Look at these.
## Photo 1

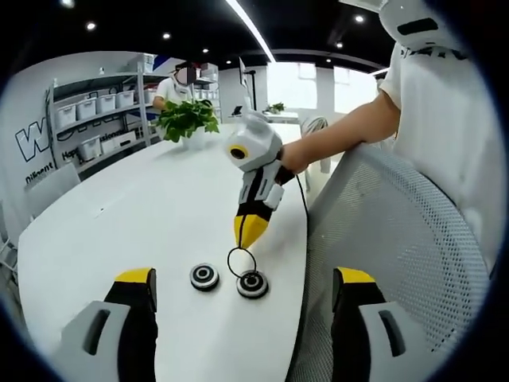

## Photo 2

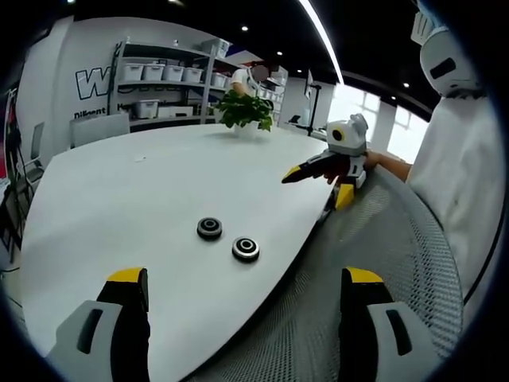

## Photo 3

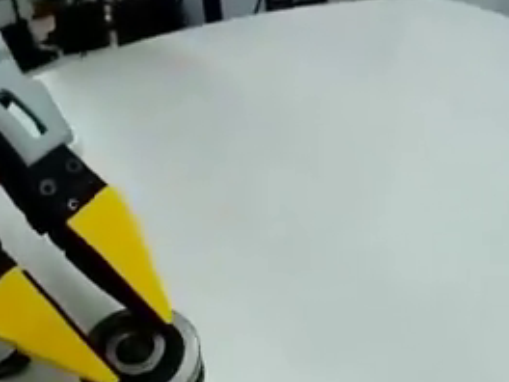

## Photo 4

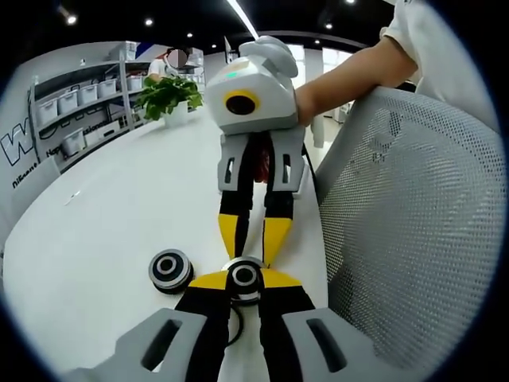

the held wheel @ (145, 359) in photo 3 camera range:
119 mm
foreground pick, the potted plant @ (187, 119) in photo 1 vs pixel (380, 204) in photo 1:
pixel (380, 204) in photo 1
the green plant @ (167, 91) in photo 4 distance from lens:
624 mm
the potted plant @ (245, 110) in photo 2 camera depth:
887 mm
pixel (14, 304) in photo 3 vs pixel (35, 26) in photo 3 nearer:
pixel (14, 304) in photo 3
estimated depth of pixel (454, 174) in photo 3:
235 mm
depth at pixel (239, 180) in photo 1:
517 mm
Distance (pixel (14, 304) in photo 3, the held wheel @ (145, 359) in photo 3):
45 mm
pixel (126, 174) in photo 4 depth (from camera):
343 mm
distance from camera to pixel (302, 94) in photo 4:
201 mm
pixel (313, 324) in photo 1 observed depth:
164 mm
